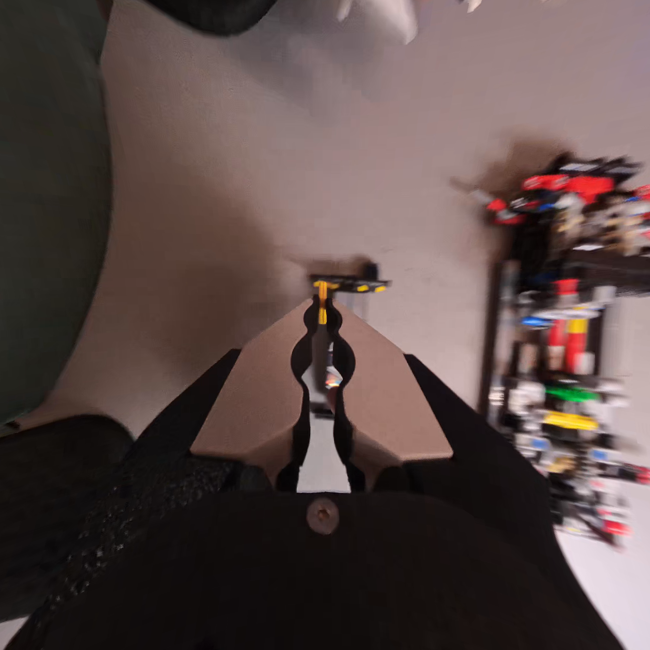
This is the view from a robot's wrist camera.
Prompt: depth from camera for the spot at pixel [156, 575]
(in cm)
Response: Approx. 4.3 cm.

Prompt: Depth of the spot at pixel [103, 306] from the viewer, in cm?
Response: Approx. 22.3 cm.

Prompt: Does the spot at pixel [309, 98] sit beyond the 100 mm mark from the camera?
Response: Yep.

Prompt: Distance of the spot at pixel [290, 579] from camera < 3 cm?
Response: Nope.

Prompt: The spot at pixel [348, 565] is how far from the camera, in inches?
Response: Approx. 1.7 in.

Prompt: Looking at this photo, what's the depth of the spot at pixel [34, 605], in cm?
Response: Approx. 18.9 cm.

